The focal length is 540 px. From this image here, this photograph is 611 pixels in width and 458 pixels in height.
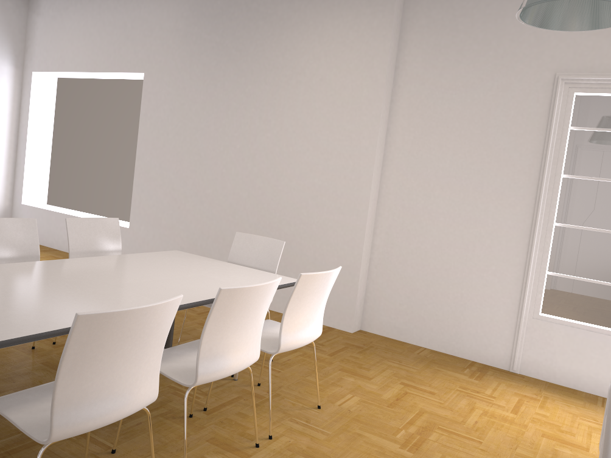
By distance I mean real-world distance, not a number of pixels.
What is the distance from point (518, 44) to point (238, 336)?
3560mm

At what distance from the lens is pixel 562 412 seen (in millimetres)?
3862

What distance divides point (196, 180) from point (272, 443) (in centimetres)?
384

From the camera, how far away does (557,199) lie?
4.43 m

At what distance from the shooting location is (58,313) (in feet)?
7.74

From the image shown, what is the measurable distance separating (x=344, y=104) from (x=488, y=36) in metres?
1.40

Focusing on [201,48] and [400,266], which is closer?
[400,266]

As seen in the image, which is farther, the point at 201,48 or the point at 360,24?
the point at 201,48

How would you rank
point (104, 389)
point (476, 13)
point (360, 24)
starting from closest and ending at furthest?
point (104, 389), point (476, 13), point (360, 24)

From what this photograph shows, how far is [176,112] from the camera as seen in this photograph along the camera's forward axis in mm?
6333

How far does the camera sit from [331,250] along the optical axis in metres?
5.30

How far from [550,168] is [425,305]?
5.31 ft

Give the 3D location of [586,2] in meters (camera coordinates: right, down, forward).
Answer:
(1.26, -1.02, 2.39)

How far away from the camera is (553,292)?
450 centimetres

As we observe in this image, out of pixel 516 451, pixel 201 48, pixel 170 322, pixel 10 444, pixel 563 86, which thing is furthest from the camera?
pixel 201 48

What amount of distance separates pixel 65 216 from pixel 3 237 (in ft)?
13.5

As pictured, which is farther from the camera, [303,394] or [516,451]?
[303,394]

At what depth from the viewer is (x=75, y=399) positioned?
72.7 inches

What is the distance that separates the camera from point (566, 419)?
3741 millimetres

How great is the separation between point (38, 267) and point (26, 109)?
5679 mm

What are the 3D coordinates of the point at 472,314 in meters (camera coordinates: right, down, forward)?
(1.48, 0.75, 4.79)

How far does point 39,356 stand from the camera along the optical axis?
146 inches

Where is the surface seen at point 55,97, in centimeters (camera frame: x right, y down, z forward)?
(-379, -200, 813)
